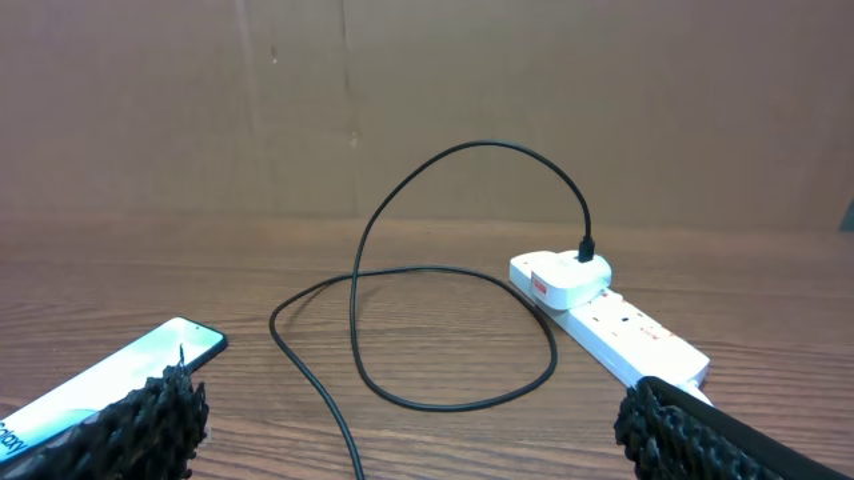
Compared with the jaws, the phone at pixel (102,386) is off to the left.
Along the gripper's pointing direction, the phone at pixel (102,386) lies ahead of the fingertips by 19 cm.
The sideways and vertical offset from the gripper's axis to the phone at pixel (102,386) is 26 cm to the left and 18 cm down.
